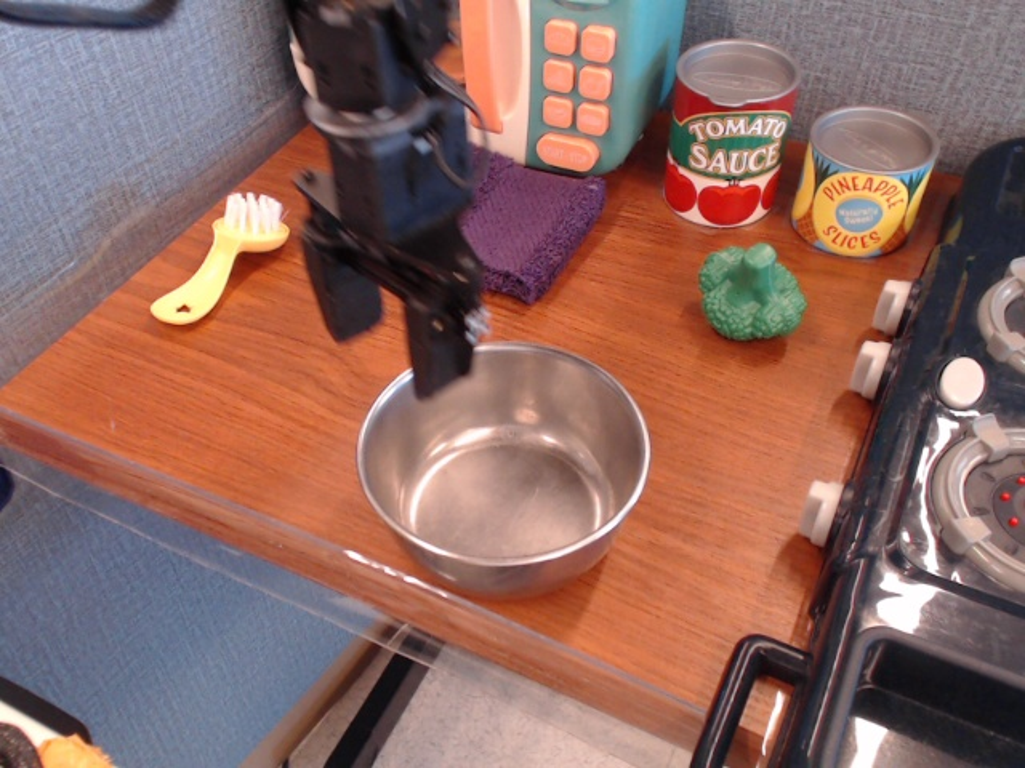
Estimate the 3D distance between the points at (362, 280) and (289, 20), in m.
0.117
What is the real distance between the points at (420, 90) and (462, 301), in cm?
7.3
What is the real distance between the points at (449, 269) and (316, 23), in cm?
8.8
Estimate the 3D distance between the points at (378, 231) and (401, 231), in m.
0.009
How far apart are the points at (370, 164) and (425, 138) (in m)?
0.023
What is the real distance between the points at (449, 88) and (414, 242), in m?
0.054
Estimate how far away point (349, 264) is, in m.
0.384
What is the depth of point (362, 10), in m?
0.298
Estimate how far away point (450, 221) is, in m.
0.352
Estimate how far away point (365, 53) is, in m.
0.307
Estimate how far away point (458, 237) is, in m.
0.343
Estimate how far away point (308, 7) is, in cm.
30.3
